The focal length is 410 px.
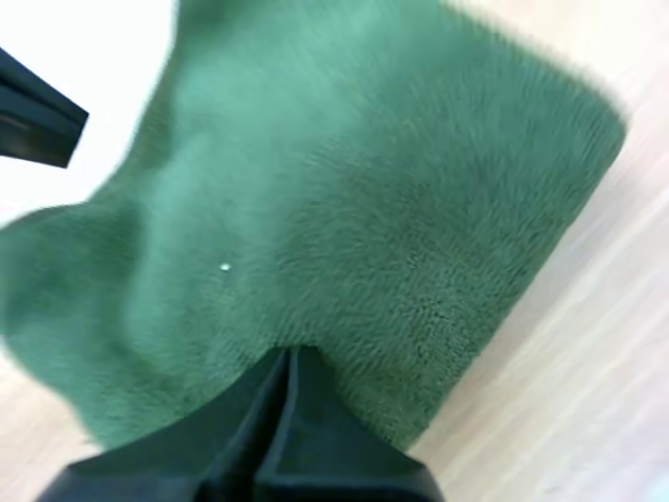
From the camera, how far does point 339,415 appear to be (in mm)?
76

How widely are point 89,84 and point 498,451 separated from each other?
9.64 inches

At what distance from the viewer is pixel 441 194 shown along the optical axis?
0.120 m

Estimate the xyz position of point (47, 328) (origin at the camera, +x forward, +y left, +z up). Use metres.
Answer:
(0.144, 0.105, -0.027)

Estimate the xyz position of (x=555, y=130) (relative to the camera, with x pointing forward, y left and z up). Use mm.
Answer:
(116, -63, 36)

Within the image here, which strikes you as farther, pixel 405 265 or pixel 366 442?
pixel 405 265

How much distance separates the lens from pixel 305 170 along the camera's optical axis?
135mm

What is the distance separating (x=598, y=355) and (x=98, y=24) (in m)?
0.271

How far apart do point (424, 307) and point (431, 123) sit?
5.7cm

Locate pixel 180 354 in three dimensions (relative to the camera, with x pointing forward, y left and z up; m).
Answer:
(0.137, 0.054, -0.034)

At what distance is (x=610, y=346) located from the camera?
4.64 inches

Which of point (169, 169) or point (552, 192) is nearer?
point (552, 192)

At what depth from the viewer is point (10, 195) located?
8.22 inches

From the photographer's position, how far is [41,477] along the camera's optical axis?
16.9 centimetres

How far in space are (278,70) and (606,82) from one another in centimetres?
11.3

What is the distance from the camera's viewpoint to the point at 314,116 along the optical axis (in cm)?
14.1

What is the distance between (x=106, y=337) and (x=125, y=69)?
5.35 inches

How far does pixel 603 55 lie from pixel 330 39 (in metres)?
0.093

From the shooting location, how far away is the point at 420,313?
115mm

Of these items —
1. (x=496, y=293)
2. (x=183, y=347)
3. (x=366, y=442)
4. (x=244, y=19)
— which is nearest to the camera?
(x=366, y=442)

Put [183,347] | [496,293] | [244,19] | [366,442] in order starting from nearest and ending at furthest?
1. [366,442]
2. [496,293]
3. [183,347]
4. [244,19]

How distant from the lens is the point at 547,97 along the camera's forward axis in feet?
0.392
